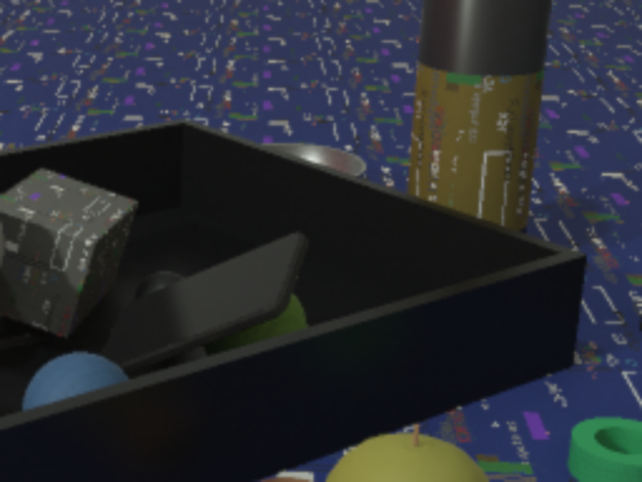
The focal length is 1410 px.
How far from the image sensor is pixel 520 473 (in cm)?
78.2

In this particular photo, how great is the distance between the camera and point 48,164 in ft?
3.52

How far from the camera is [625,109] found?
5.218ft

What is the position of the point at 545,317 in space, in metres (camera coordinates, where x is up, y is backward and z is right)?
(-0.046, -0.887, 0.134)

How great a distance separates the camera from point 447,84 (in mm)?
1003

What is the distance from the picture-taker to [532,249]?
0.91 m

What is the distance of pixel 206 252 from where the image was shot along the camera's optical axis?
3.528 feet

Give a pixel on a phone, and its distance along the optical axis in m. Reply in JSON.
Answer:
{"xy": [206, 305], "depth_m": 0.821}

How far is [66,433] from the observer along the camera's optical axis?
651 mm

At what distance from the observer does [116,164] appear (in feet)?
3.67
